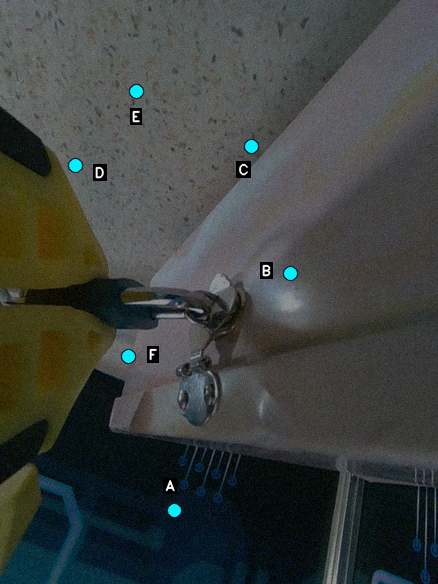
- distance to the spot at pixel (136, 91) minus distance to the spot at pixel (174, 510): -52.9cm
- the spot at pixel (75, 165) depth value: 19.9cm
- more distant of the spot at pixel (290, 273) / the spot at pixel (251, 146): the spot at pixel (251, 146)
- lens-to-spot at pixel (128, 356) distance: 52.0cm
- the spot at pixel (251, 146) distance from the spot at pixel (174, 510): 72.0cm
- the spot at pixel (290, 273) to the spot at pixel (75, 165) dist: 17.4cm
